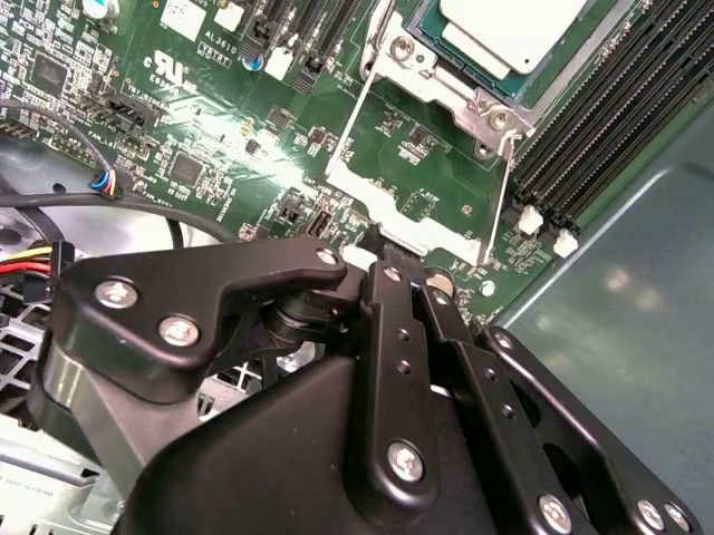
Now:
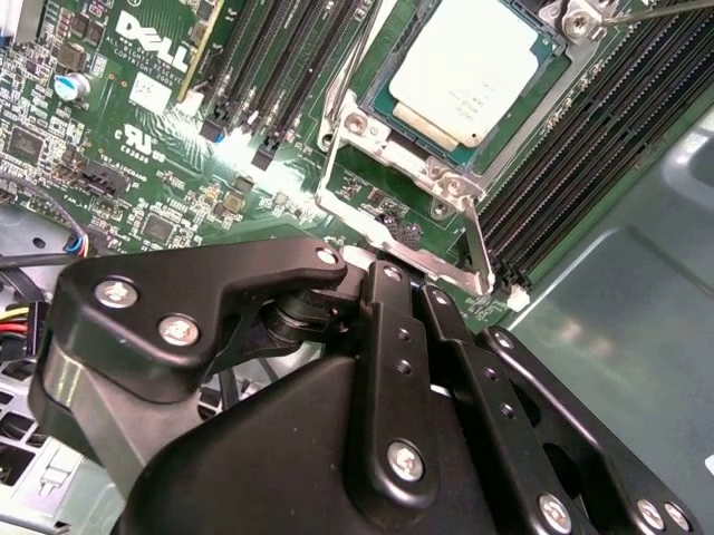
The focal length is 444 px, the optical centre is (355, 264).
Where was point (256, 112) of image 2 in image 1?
[296, 34]
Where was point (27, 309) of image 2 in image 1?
[50, 248]
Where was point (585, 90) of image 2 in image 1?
[645, 13]
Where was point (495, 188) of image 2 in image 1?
[544, 125]
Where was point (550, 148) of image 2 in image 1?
[606, 77]
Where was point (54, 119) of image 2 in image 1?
[80, 45]
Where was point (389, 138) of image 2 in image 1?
[437, 65]
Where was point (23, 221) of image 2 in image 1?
[44, 163]
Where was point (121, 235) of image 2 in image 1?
[147, 177]
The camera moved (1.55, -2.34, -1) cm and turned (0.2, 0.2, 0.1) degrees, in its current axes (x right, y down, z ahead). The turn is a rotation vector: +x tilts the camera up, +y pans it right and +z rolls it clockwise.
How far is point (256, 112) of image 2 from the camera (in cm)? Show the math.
Match in image 1: (296, 34)
Lens distortion: small
Without the rotation = (296, 34) rotated by (-0.2, -0.2, -0.1) degrees = (294, 36)
Disparity in y = 36 - 112 = -76 px
Pixels from centre = 36 - 264 = -228 px
Depth = (focal length × move down - pixels from centre × move ahead) / disparity = (444 × (-2.34) - (-228) × (-1)) / (-76) = (-1038.96 - 228) / (-76) = -1266.96 / (-76) = 16.7 cm
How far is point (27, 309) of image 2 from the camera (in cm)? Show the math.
Match in image 1: (50, 248)
Lens distortion: small
Without the rotation = (50, 248) rotated by (-0.2, -0.2, -0.1) degrees = (48, 250)
Disparity in y = 250 - 309 = -59 px
Pixels from centre = 250 - 264 = -14 px
Depth = (focal length × move down - pixels from centre × move ahead) / disparity = (444 × (-2.34) - (-14) × (-1)) / (-59) = (-1038.96 - 14) / (-59) = -1052.96 / (-59) = 17.8 cm
